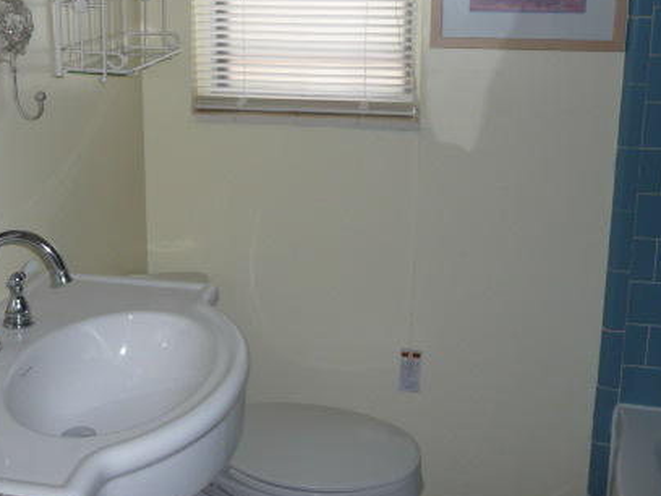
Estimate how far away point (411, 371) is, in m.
2.188
